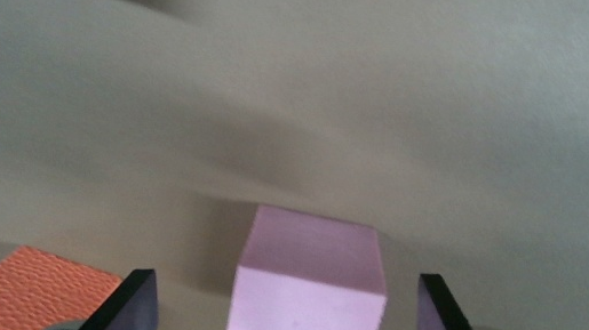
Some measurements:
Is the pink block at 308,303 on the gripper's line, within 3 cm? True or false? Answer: true
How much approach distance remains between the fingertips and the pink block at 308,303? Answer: 0.020 m from the fingertips.
